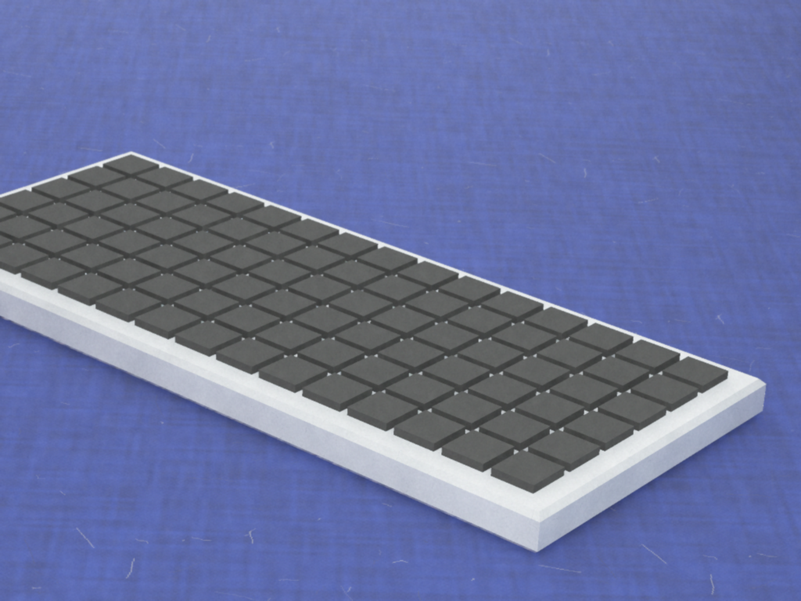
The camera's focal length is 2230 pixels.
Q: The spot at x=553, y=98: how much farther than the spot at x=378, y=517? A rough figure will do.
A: The spot at x=553, y=98 is 37 cm farther back.
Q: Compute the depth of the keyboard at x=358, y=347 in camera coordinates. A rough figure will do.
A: The keyboard at x=358, y=347 sits about 75 cm away.
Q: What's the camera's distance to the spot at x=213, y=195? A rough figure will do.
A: It's about 87 cm away.
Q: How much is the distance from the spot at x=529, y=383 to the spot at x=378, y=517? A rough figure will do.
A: Looks like 8 cm.
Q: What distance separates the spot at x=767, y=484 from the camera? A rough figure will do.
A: About 71 cm.
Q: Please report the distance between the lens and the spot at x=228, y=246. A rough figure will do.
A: Its depth is about 82 cm.
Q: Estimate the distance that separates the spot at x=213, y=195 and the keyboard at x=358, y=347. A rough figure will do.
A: Just about 14 cm.
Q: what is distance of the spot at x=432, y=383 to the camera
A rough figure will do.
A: The camera is 73 cm from the spot at x=432, y=383.
